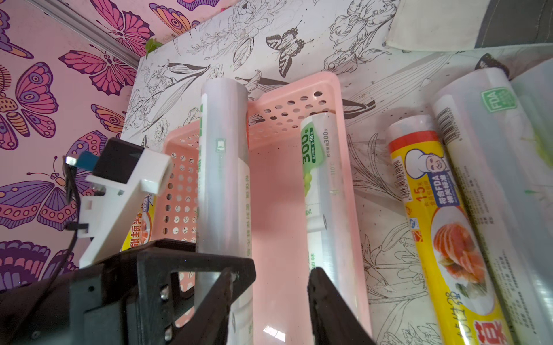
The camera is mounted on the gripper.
Q: To get the tool pointing straight at the pink perforated basket located at (310,96), which way do I go and by how much? Answer in a sentence.
A: To aim the arm at the pink perforated basket located at (310,96), jog it 3.8 cm right and 6.2 cm up.
Q: Looking at this frame, should the TCP go left to align with the yellow-labelled plastic-wrap roll located at (471,319)?
A: no
Q: What is the forward (approach-axis) distance from the jaw tips to the yellow-labelled plastic-wrap roll located at (471,319)? Answer in a sentence.
A: The approach depth from the fingertips to the yellow-labelled plastic-wrap roll located at (471,319) is about 1.5 cm.
Q: After going 20 cm forward, am I still short of the pink perforated basket located at (310,96)?
A: no
